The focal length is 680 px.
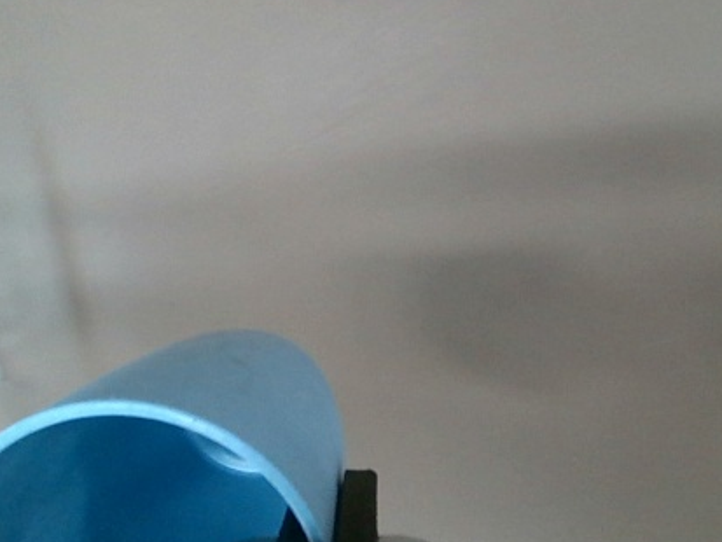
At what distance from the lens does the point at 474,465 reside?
414 mm

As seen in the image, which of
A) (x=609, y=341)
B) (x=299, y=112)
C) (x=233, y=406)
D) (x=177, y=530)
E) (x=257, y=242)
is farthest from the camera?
(x=257, y=242)

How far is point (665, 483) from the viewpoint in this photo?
0.340 metres

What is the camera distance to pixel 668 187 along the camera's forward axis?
299mm

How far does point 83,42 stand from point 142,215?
0.143m

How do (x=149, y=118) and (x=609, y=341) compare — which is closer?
(x=609, y=341)

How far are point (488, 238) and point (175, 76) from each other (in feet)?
0.851

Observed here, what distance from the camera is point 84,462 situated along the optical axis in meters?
0.175

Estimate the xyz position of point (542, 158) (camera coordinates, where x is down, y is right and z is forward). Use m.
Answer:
(-0.056, 0.090, 0.331)

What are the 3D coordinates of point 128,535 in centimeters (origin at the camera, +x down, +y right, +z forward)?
(7.2, -6.3, 18.6)

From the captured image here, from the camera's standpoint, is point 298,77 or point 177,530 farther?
point 298,77

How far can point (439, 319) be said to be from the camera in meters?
0.398

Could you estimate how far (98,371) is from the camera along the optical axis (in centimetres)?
67.7

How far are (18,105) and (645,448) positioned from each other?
590 mm

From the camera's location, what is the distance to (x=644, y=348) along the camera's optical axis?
0.327 meters

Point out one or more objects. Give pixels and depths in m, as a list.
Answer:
- cup [151,485]: 0.197 m

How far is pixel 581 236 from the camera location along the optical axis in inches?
13.01

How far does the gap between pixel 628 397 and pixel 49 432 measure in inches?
10.92
